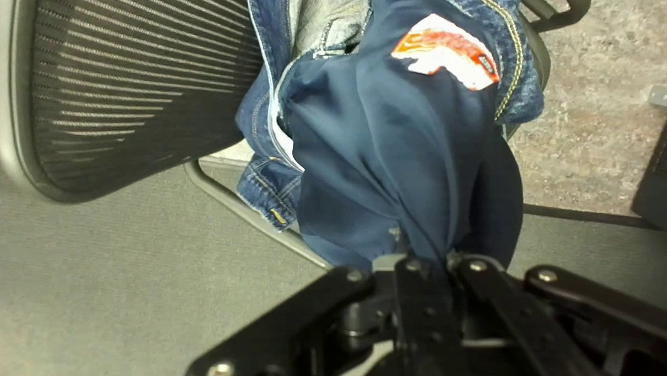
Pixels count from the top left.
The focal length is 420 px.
What's the 3D distance point x=125, y=227 to point x=372, y=284 (m)? No need to be exact.
1.5 metres

Say whether point x=372, y=284 sits closer to the lens than point x=125, y=227 does.
Yes

I'd like the distance from the camera to point x=70, y=252. Measure in m. No need to be exact.
1.4 metres

Need the farther of point x=187, y=265 and point x=235, y=349 from the camera.
Point x=187, y=265

Distance, point x=613, y=255 to point x=187, y=265 (m)? No need to be exact.
1.5 metres

what is distance of point x=613, y=255 to the camera
Measure in m. No need to be exact.
1.4 metres

